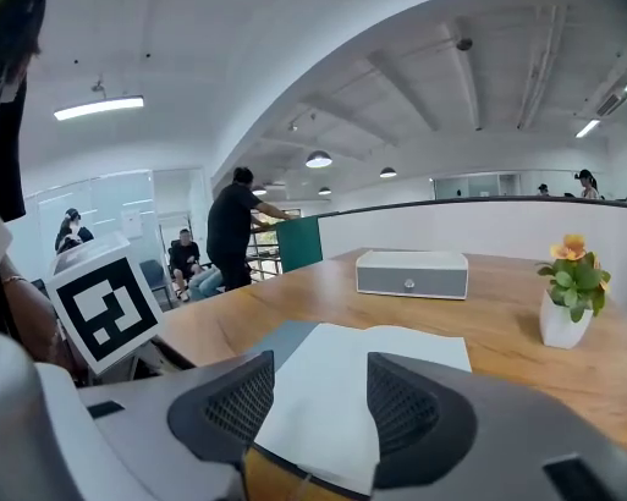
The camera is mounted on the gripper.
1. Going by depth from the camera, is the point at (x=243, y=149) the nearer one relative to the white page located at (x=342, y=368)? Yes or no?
no
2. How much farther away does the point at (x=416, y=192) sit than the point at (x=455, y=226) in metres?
approx. 4.33 m
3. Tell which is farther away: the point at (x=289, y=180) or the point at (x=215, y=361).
the point at (x=289, y=180)
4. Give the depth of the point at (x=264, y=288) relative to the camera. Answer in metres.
approx. 0.57 m
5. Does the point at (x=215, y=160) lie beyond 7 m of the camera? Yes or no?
no
